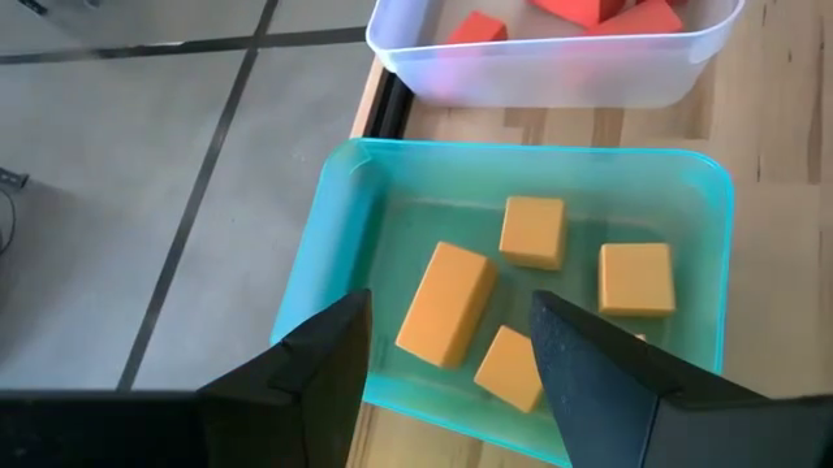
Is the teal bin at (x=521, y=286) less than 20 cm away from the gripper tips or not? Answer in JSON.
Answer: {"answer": true}
